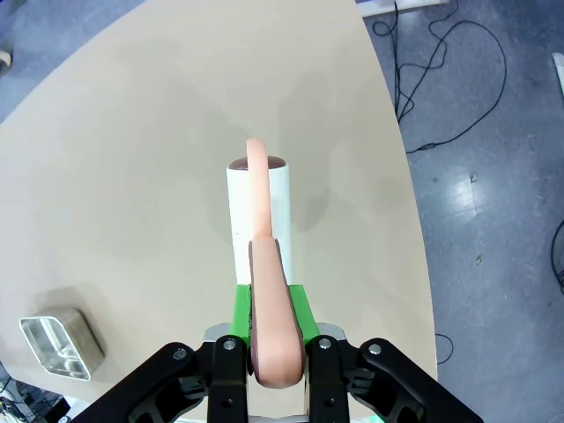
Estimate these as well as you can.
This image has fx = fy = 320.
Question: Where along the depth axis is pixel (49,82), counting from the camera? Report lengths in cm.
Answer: 35.9 centimeters

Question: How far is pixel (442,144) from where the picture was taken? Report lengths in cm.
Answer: 100.9 centimeters

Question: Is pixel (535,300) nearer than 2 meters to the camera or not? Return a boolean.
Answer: true

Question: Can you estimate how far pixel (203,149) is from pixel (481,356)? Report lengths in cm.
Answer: 147.3 centimeters

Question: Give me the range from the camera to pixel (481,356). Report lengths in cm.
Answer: 116.7 centimeters

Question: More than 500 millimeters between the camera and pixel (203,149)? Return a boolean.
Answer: false

